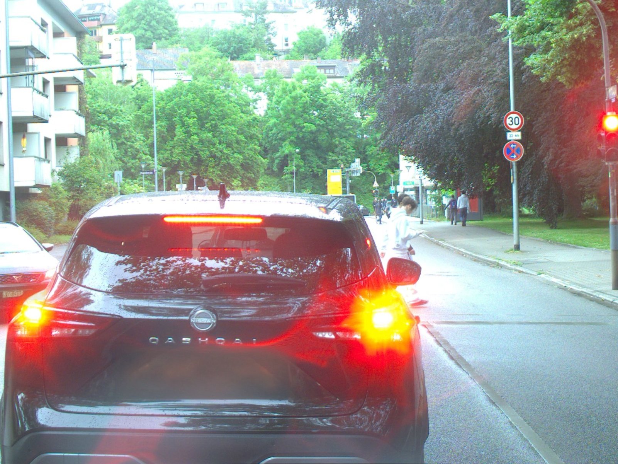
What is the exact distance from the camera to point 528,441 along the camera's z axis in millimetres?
8847

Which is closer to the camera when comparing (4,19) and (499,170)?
(4,19)

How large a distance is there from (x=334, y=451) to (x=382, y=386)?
0.31 m

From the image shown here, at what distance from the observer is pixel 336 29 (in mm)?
63910

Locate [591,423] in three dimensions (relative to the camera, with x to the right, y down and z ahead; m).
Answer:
(2.06, 1.39, 9.61)

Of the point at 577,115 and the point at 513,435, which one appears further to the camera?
the point at 577,115

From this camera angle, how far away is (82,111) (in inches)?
2586

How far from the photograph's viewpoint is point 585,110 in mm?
53198

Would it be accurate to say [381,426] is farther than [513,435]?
No

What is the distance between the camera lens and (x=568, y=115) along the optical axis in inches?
2151

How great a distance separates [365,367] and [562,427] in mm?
4527

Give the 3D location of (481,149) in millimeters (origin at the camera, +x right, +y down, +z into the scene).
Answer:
(7481, -3560, 57146)

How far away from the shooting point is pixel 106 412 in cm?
510

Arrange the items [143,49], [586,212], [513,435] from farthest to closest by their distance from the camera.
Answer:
1. [586,212]
2. [143,49]
3. [513,435]

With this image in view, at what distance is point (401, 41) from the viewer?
6320 centimetres

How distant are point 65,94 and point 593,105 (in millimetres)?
26540

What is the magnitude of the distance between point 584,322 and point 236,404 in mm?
13718

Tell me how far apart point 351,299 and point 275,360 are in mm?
395

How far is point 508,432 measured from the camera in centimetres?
926

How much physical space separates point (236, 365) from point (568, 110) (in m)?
51.1

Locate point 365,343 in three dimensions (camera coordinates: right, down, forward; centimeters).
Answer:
(22, 43, 522)

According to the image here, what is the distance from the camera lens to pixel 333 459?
5093 mm

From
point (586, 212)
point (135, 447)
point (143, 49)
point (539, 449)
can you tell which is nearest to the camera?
point (135, 447)
